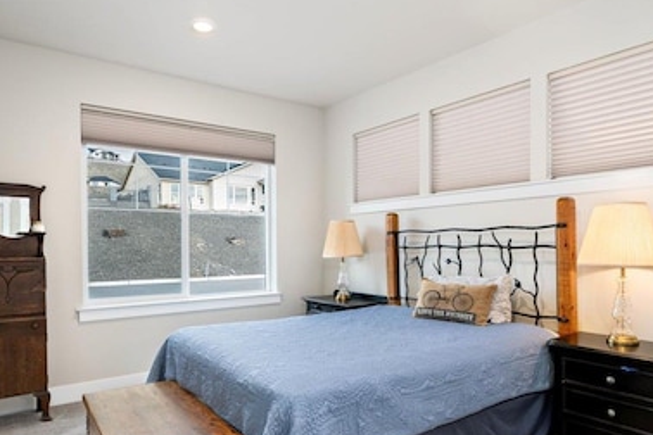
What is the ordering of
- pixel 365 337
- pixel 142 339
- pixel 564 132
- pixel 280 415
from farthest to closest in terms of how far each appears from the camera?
1. pixel 142 339
2. pixel 564 132
3. pixel 365 337
4. pixel 280 415

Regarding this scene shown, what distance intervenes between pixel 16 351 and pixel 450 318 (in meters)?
2.86

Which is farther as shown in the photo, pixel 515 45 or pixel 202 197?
pixel 202 197

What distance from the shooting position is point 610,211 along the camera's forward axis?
254 centimetres

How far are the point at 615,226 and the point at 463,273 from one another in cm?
132

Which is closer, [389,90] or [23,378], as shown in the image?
[23,378]

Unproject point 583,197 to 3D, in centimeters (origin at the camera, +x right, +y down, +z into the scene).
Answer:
(160, -12, 302)

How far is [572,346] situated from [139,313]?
318cm

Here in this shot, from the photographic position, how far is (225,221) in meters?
4.57

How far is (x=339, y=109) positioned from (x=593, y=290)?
299cm

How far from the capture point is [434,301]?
10.5ft

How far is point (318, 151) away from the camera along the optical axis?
511 cm

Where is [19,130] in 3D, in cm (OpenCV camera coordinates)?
(-223, -63, 348)

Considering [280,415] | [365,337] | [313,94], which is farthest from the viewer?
[313,94]

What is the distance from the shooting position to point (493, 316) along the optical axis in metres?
2.99

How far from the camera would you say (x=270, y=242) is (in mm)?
4796

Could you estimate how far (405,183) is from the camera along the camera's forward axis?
429cm

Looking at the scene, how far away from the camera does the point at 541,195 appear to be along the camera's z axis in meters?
3.22

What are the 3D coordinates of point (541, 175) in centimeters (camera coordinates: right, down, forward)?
(143, -27, 324)

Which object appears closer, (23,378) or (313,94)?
(23,378)

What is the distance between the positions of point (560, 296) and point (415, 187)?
5.20 ft

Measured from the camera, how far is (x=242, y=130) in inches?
180

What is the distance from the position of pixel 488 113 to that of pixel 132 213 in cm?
299
